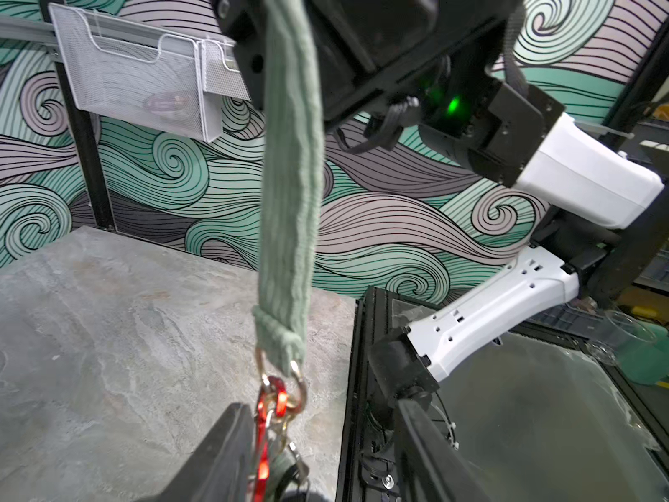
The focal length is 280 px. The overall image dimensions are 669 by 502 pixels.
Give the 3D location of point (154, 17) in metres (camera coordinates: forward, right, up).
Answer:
(0.516, -0.338, 0.408)

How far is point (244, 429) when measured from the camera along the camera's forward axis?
3.43 inches

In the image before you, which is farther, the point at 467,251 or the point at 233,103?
the point at 467,251

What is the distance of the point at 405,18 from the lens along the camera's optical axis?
0.085 meters

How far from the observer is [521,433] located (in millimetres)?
480

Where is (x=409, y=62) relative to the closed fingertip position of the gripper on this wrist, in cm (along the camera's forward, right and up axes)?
(0.1, 2.9, 11.0)

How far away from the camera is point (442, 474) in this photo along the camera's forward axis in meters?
0.064

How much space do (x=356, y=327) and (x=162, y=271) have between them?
1.451 feet

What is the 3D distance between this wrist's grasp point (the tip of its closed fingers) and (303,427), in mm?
372

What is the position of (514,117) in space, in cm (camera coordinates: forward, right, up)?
(19.4, 11.9, 8.3)

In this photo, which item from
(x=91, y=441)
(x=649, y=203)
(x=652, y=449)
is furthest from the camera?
(x=652, y=449)

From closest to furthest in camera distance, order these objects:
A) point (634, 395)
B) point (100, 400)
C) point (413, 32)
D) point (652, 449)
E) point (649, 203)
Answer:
point (413, 32) → point (649, 203) → point (100, 400) → point (652, 449) → point (634, 395)

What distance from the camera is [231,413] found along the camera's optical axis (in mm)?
84

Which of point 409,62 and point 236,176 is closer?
point 409,62

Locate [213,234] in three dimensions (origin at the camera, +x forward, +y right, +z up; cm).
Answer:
(72.2, -31.9, 4.0)

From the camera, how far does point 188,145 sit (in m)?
0.621

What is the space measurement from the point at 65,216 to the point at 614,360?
1339 mm

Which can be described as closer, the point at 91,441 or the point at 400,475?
the point at 400,475

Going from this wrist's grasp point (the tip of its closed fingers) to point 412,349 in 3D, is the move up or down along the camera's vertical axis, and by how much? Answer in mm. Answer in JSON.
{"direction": "down", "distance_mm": 69}

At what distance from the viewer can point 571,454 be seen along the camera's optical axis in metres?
0.469

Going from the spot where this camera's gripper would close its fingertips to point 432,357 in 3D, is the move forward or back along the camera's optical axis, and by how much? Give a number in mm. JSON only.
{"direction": "forward", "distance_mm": 256}

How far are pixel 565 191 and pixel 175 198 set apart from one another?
74.4 cm

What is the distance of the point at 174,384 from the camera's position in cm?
42.0

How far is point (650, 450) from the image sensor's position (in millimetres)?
509

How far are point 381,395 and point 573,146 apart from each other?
359 millimetres

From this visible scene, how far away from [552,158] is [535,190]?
25 millimetres

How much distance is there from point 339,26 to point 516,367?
0.701 m
